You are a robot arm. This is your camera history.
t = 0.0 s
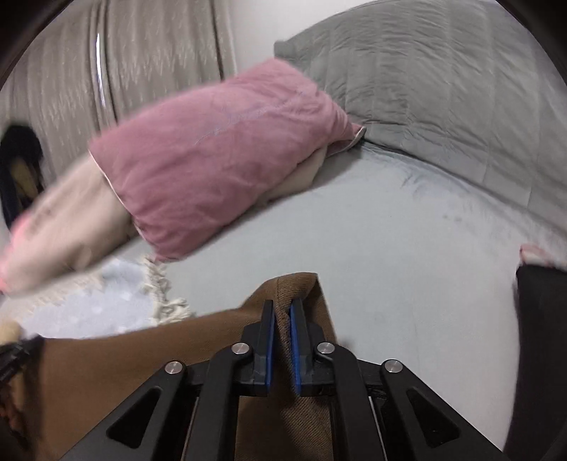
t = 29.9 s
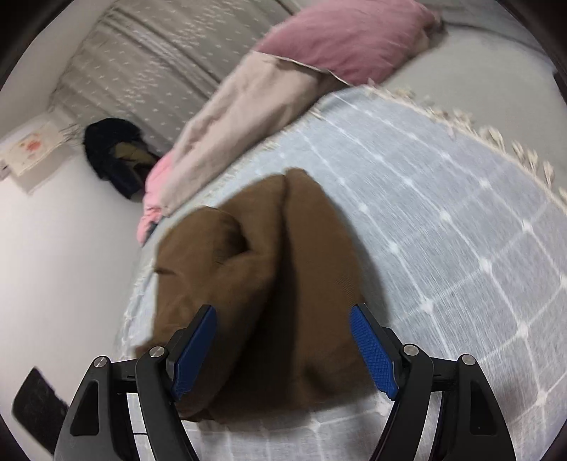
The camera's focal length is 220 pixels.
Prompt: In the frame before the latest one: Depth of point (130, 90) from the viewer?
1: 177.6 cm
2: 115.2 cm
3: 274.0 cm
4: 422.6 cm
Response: 2: 115.2 cm

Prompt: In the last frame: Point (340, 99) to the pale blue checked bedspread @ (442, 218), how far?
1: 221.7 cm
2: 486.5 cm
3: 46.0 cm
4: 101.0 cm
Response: 3: 46.0 cm

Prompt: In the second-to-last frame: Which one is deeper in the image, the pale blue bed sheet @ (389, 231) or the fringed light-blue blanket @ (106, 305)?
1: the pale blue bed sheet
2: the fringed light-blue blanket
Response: 1: the pale blue bed sheet

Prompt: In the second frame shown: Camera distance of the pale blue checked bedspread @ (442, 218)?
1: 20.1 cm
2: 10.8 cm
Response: 1: 20.1 cm

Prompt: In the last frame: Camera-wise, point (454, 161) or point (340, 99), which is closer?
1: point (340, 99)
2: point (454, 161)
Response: 2: point (454, 161)

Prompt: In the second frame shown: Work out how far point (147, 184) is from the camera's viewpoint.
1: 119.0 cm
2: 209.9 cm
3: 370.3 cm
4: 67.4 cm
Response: 1: 119.0 cm

